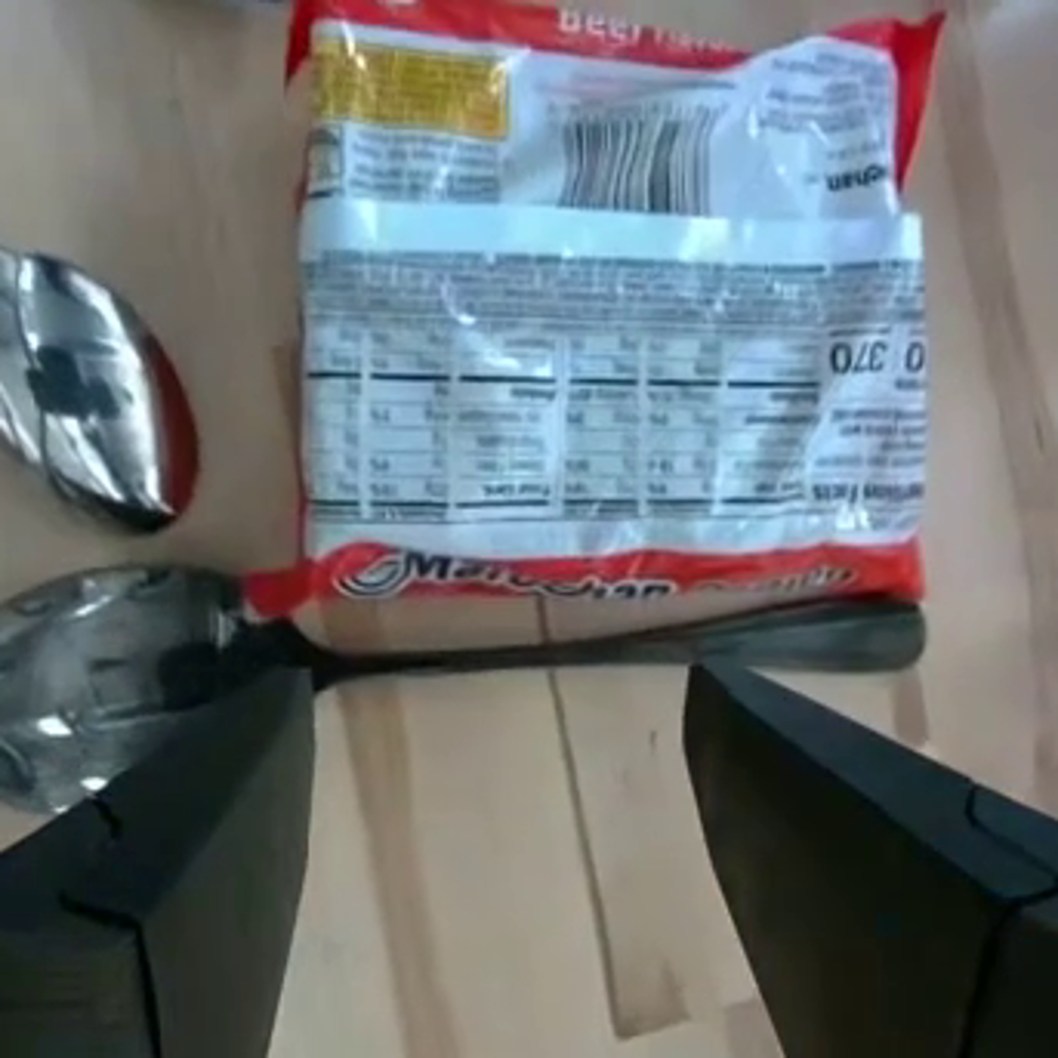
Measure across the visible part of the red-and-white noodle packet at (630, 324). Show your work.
Actual size ~ 11.7 cm
Edges: (302, 309), (927, 338)
Size in the image = sqrt((927 - 302)**2 + (338 - 309)**2) = 626 px
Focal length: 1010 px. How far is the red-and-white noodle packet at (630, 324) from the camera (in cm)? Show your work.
Depth = focal length * actual size / size in the image = 1010 * 11.7 / 626 = 18.9 cm
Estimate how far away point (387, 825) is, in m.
0.202
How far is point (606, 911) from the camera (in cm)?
21.2
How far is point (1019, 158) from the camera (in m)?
0.238
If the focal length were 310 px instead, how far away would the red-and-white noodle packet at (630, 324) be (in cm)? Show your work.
Depth = focal length * actual size / size in the image = 310 * 11.7 / 626 = 5.8 cm
